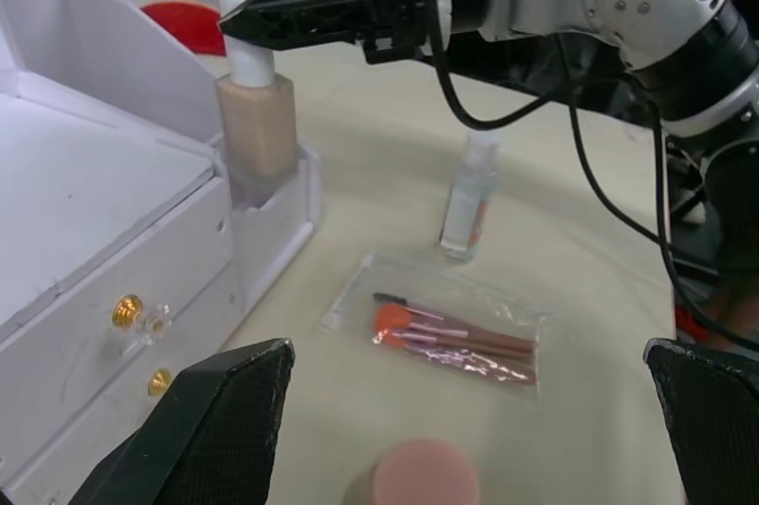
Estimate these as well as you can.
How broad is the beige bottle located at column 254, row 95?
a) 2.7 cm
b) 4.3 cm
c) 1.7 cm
b)

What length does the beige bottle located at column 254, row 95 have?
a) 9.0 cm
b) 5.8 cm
a)

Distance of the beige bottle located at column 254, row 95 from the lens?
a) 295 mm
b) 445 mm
a)

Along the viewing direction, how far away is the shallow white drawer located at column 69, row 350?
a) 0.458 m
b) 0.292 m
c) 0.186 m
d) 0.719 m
c)

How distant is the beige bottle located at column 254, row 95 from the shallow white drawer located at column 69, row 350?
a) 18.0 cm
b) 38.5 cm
a)

